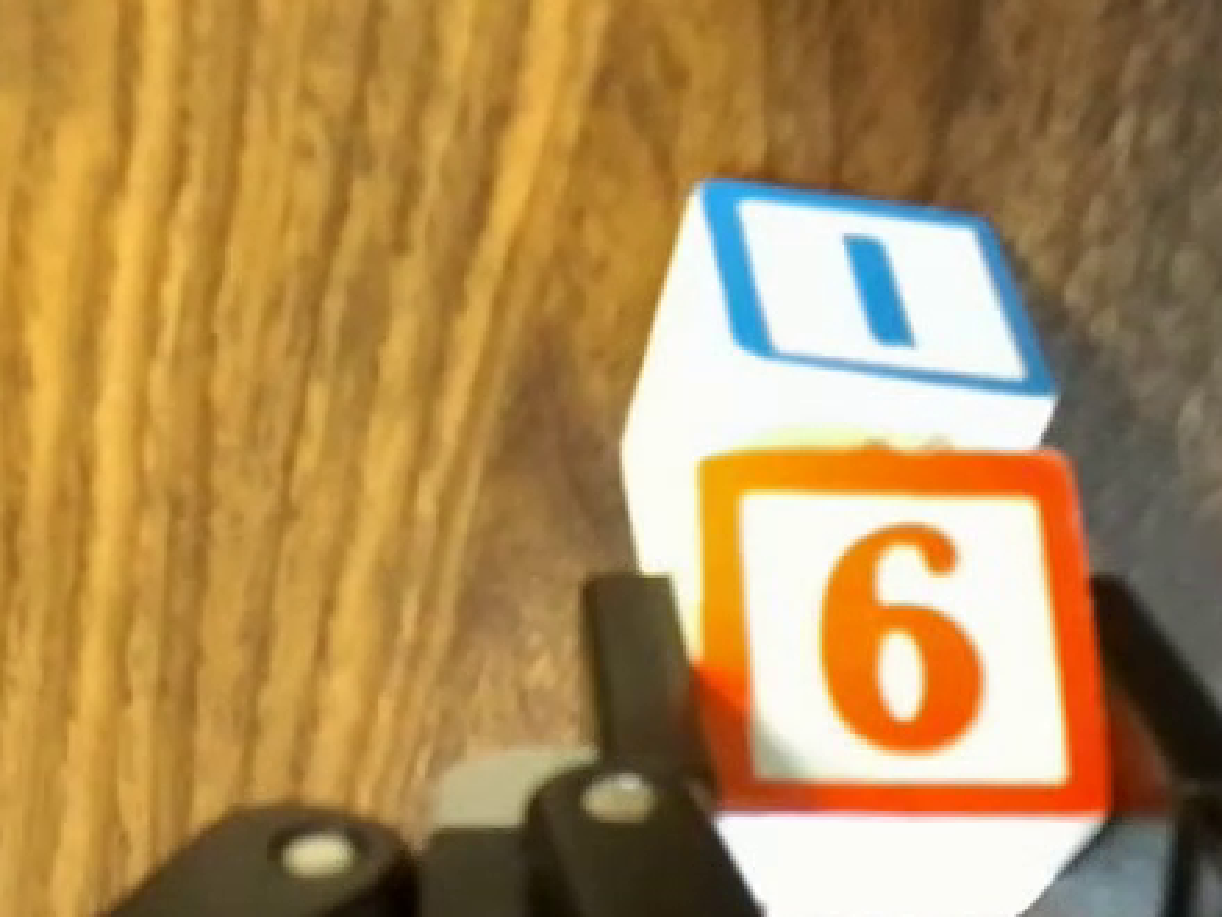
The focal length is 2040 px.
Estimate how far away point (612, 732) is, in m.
0.14
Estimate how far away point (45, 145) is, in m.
0.20
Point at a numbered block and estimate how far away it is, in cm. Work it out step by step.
Position in the image: (904, 693)
Edge pixels: (702, 692), (1105, 681)
Apparent size = √((1105 − 702)² + (692 − 681)²) = 403 px
Real size ≈ 3.1 cm
Depth = focal length × real size ÷ apparent size = 2040 × 3.1 ÷ 403 = 15.7 cm
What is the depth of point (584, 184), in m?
0.20
